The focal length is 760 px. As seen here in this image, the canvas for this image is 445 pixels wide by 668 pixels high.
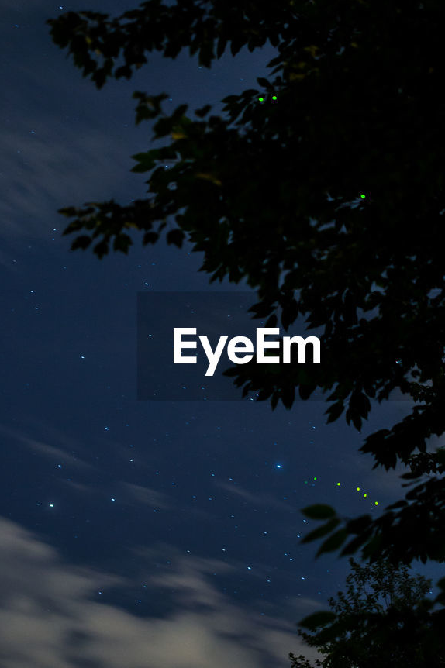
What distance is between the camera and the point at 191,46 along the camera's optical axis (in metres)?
5.75

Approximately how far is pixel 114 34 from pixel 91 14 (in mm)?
195

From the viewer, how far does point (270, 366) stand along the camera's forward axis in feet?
20.5

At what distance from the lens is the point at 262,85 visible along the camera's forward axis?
6195mm

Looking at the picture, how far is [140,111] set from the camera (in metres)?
4.19

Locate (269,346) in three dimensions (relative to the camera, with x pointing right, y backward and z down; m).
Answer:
(0.42, -6.71, 0.11)

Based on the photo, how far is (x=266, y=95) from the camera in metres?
6.24

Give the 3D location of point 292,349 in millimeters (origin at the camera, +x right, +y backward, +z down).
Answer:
(608, -6520, 130)

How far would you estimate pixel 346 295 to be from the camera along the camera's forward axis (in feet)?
21.8

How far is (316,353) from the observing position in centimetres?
636

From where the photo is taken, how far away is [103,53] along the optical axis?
5273mm

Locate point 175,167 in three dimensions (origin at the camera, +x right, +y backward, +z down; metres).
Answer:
(-0.29, -4.64, -1.02)
